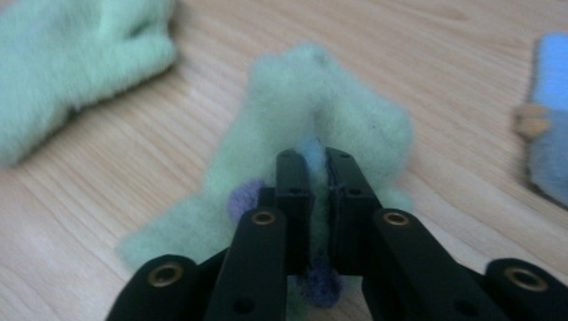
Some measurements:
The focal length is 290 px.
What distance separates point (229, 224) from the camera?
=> about 0.093m
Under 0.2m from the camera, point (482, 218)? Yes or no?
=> yes
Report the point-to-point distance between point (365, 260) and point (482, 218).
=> about 0.077m
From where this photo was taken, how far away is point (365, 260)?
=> about 0.072m
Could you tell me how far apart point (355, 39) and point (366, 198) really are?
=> about 0.118m
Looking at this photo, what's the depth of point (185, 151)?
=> about 0.126m
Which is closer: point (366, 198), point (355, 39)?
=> point (366, 198)
